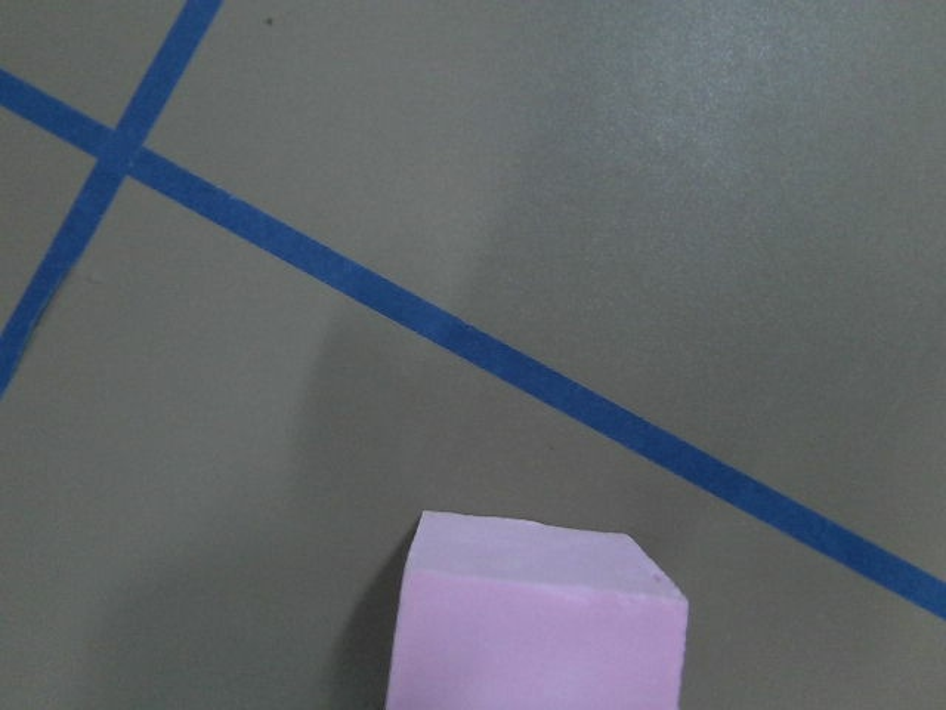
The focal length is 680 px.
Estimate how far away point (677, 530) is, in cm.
20.7
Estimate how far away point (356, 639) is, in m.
0.21
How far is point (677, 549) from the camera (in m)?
0.21
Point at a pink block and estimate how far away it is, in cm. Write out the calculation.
Pixel: (523, 614)
Endpoints: (399, 609), (685, 635)
Size in pixels = √((685 - 399)² + (635 - 609)²) = 287 px
True size ≈ 6.1 cm
Distance = focal length × true size / size in pixels = 680 × 6.1 / 287 = 14.5 cm
